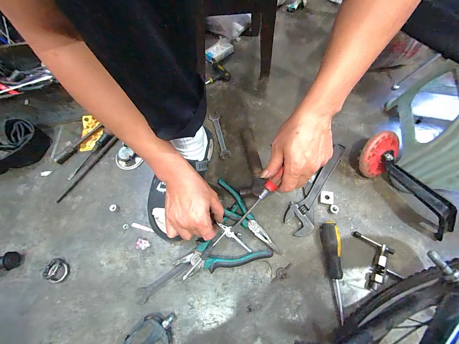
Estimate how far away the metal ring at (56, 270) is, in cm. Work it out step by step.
Opposite edges: (65, 260), (48, 281)
Real size parallel to the image plane ≈ 5.3 cm
Size in pixels = √((65 - 48)² + (281 - 260)²) = 27 px
Focal length ≈ 200 px
Distance = focal length · real size / size in pixels = 200 · 5.3 / 27 = 39.3 cm
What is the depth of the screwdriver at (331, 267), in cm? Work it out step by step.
Opposite edges: (326, 222), (342, 324)
Real size parallel to the image plane ≈ 19.3 cm
Size in pixels = √((342 - 326)² + (324 - 222)²) = 103 px
Distance = focal length · real size / size in pixels = 200 · 19.3 / 103 = 37.5 cm
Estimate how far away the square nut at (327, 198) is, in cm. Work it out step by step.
Opposite edges: (319, 198), (333, 198)
Real size parallel to the image plane ≈ 3.1 cm
Size in pixels = 333 - 319 = 14 px
Distance = focal length · real size / size in pixels = 200 · 3.1 / 14 = 44.3 cm
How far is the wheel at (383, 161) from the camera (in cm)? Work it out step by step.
Opposite edges: (367, 140), (443, 235)
Real size parallel to the image plane ≈ 25.1 cm
Size in pixels = √((443 - 367)² + (235 - 140)²) = 122 px
Distance = focal length · real size / size in pixels = 200 · 25.1 / 122 = 41.1 cm
